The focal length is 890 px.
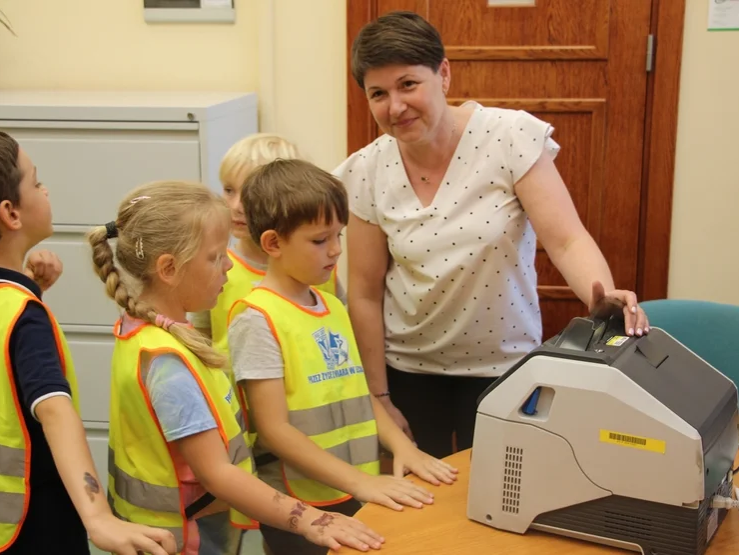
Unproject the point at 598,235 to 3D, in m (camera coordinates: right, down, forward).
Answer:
(0.78, -0.14, 3.06)

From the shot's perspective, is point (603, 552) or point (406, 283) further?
point (406, 283)

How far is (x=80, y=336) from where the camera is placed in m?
2.77

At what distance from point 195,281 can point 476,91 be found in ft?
5.69

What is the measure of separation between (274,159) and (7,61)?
1737 mm

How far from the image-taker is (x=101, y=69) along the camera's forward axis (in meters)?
3.18

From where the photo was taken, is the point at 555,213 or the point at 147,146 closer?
the point at 555,213

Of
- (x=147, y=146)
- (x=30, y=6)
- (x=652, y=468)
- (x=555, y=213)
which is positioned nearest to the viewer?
(x=652, y=468)

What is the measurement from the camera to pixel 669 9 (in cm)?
289

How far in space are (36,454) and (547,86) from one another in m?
2.11

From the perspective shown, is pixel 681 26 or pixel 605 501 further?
pixel 681 26

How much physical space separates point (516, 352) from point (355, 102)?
138 cm

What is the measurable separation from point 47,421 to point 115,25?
2.13 metres

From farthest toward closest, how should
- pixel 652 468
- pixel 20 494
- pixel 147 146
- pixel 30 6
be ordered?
1. pixel 30 6
2. pixel 147 146
3. pixel 20 494
4. pixel 652 468

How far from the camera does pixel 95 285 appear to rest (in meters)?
2.72

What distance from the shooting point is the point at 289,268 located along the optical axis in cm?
172

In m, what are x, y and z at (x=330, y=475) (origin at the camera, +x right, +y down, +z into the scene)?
(-0.07, 0.36, 1.60)

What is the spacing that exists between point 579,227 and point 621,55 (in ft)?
4.38

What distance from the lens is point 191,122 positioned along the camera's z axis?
8.48 feet

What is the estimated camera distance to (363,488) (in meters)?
1.56

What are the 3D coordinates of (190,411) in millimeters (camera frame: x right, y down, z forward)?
(-296, 221, 1465)

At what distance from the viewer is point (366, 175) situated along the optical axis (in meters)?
1.98

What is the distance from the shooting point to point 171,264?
1550 mm
